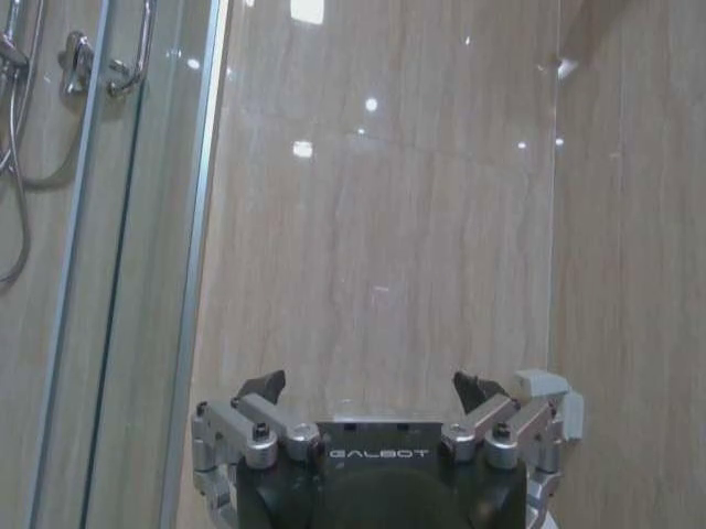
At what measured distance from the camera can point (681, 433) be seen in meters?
0.70

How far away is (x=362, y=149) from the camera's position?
1.06 metres

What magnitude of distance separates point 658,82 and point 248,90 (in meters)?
1.04

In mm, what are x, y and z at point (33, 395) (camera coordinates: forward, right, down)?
(846, -760, 218)

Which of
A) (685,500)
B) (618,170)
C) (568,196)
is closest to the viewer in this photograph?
(685,500)

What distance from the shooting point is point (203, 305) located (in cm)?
94.0

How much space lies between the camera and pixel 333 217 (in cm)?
102.6

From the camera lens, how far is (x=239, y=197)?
0.99 metres

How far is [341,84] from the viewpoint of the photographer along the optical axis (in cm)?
106.8

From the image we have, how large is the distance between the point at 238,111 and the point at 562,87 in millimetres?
1037

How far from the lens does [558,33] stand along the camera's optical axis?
1206mm

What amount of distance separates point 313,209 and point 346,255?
135 mm

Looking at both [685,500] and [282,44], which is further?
[282,44]

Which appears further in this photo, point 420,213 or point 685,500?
point 420,213

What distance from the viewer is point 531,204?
3.726 ft

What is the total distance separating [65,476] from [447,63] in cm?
117.6

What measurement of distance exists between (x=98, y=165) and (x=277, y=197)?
0.51m

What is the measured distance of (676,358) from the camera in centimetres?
72.9

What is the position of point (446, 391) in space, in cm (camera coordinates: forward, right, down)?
(103.1, 26.1, 25.9)

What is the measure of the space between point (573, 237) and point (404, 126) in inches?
22.25

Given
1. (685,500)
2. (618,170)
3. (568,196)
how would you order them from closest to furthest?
(685,500) → (618,170) → (568,196)

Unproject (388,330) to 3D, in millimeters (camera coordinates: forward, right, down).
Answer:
(1017, 94, 124)

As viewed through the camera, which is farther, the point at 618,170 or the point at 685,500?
the point at 618,170
